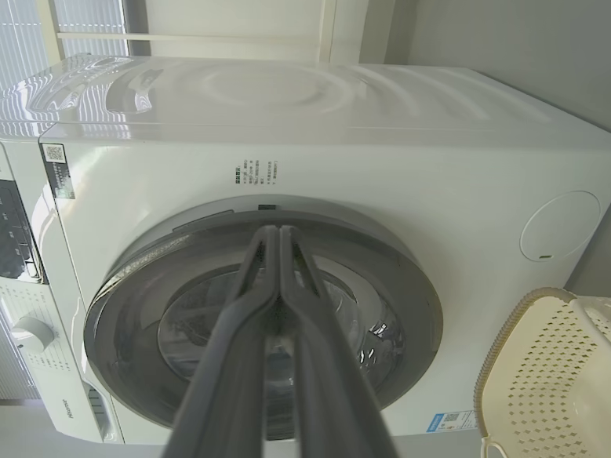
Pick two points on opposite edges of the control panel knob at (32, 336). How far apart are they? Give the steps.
Physical size ≈ 5.2 cm
Endpoints: (17, 321), (44, 348)
Size in the image = √((44 - 17)² + (348 - 321)²) = 38 px
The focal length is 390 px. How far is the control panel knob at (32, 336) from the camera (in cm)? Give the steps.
Depth = focal length × physical size / size in the image = 390 × 5.2 / 38 = 53.4 cm
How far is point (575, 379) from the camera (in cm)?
54.2
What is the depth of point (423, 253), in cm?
50.0
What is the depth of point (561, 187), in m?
0.464
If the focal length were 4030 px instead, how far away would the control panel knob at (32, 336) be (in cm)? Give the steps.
Depth = focal length × physical size / size in the image = 4030 × 5.2 / 38 = 551.5 cm
